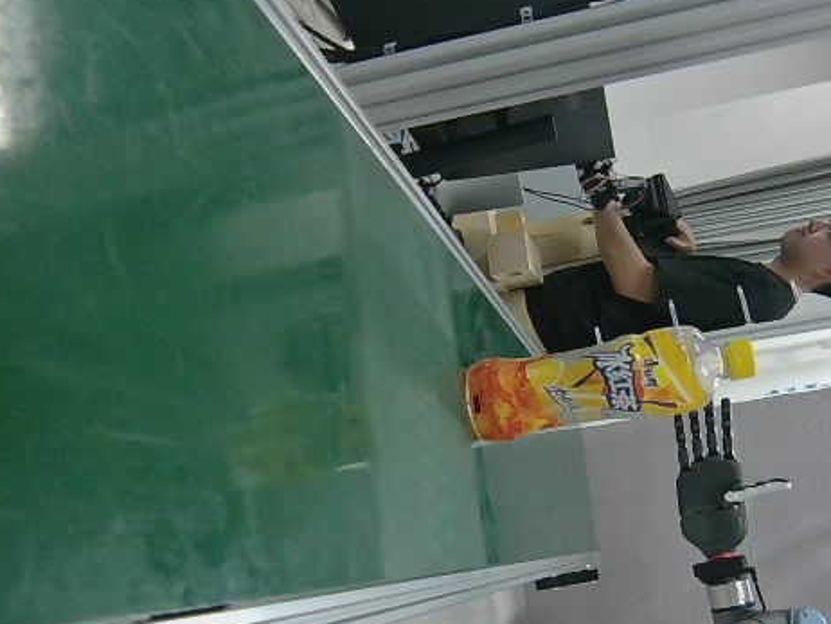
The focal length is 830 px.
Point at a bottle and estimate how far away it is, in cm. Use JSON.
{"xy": [666, 373], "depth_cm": 63.9}
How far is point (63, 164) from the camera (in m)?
0.20
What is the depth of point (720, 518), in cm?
135.4
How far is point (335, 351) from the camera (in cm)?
37.2
